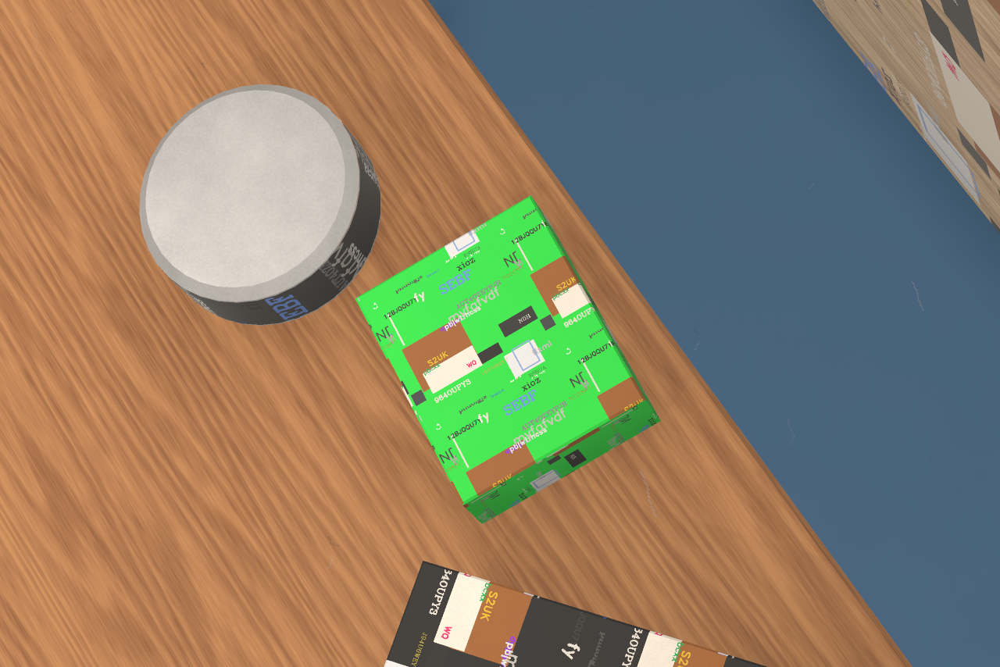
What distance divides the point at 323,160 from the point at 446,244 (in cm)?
5.6

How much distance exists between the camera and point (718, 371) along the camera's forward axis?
179.6 cm

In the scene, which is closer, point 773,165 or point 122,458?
point 122,458

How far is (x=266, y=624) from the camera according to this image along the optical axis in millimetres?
1066

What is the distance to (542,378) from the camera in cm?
103.9

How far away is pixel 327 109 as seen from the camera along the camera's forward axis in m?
1.090

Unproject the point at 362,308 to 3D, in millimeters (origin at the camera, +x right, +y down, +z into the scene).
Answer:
(-49, -9, 1066)

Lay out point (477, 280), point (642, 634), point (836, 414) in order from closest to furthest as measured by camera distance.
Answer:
point (642, 634) → point (477, 280) → point (836, 414)

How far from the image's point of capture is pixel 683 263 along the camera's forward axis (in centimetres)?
182.4

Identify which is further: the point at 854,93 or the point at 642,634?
the point at 854,93

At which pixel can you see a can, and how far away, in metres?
[260,205], 1.081 metres

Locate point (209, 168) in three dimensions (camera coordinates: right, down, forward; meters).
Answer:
(-0.106, -0.060, 1.091)

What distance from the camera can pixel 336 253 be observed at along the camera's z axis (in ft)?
3.526

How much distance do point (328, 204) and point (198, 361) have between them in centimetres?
8.3

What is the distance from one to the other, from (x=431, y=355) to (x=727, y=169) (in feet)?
2.650

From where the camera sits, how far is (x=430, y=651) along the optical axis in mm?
989

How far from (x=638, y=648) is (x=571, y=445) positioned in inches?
3.59

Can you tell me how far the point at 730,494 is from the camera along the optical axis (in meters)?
1.036
